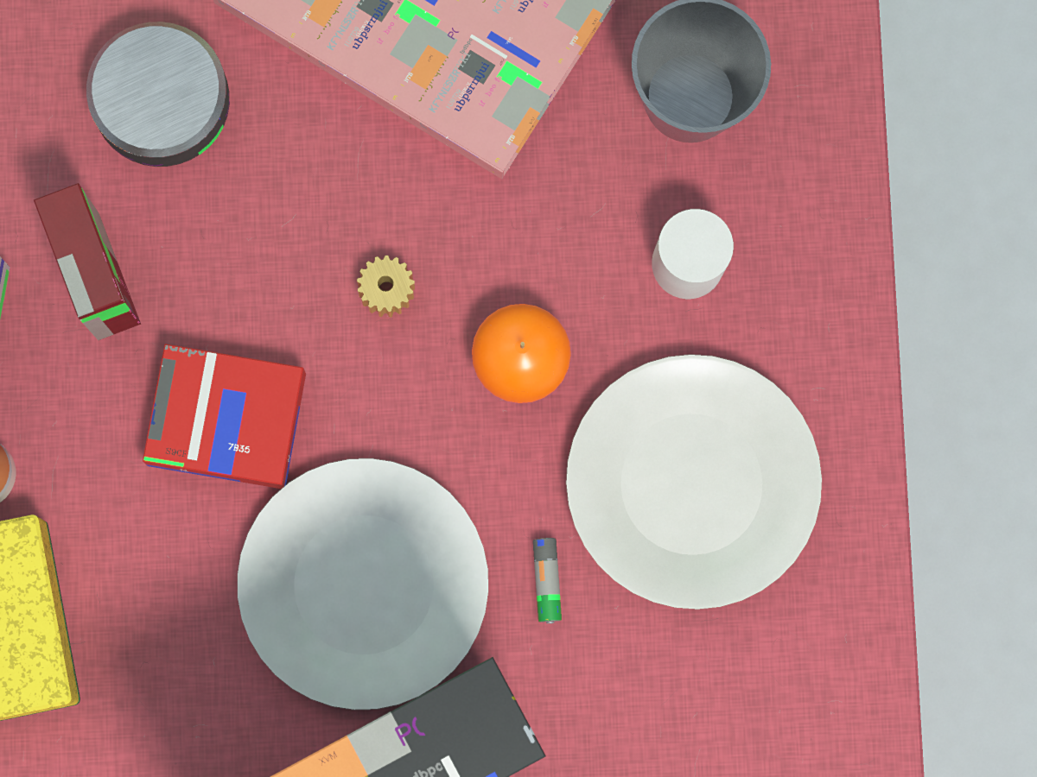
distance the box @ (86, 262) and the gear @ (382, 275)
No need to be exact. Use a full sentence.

The estimated distance from the gear @ (382, 275) to the box @ (86, 262) is 0.2 m.

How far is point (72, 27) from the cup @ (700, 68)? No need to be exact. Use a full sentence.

The Euclidean distance from point (72, 27) to the cup @ (700, 68) measures 0.4 m.

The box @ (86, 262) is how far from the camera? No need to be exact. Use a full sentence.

In camera coordinates, the box @ (86, 262) has a depth of 1.5 m.

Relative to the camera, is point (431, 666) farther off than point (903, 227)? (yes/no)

no

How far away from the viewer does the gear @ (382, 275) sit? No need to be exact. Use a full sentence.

From the lens, the gear @ (382, 275) is about 1.6 m away.

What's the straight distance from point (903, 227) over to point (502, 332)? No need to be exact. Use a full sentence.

Between point (903, 227) and point (502, 332), the distance is 0.8 m.

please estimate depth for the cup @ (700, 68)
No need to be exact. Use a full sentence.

The distance between the lens and the cup @ (700, 68) is 1.6 m.

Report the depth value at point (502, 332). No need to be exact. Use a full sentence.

From the viewpoint of this photo, point (502, 332) is 1.6 m away.

